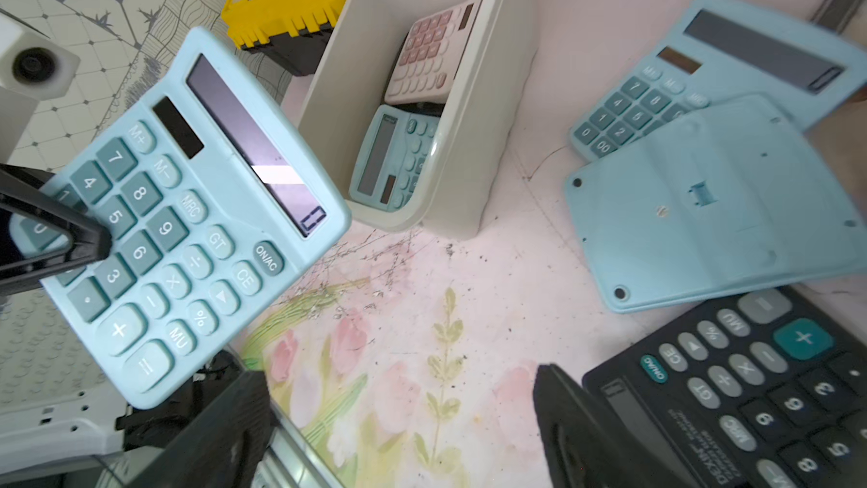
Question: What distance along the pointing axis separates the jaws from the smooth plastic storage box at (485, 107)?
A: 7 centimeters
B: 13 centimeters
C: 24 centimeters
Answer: C

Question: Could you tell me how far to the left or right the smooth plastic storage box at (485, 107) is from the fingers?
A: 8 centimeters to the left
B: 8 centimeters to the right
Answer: B

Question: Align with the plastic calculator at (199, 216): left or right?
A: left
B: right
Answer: A

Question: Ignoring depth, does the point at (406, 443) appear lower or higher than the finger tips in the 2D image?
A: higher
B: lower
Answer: B

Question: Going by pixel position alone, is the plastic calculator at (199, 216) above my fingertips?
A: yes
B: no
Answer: A

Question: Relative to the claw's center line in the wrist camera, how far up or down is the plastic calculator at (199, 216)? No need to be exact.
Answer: 1 centimeter up

